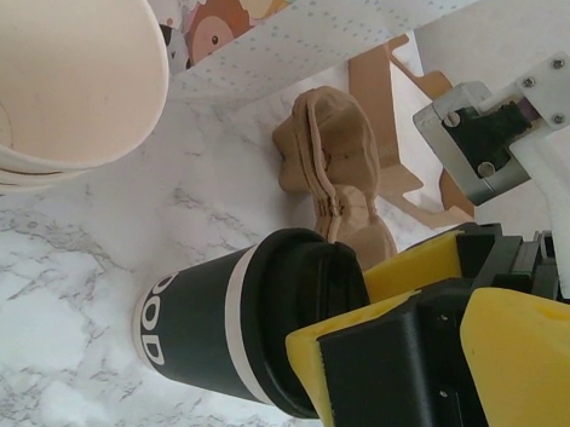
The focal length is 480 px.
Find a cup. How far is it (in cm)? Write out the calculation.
Pixel: (212, 325)
Opposite edges: (225, 393), (272, 234)
Size in the image = sqrt((272 - 225)^2 + (393 - 234)^2) = 166 px
Actual size: about 8.2 cm
Distance from the camera = focal length * actual size / size in the image = 480 * 8.2 / 166 = 23.7 cm
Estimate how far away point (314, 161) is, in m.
0.38
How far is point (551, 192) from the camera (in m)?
0.15
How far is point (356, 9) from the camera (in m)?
0.27
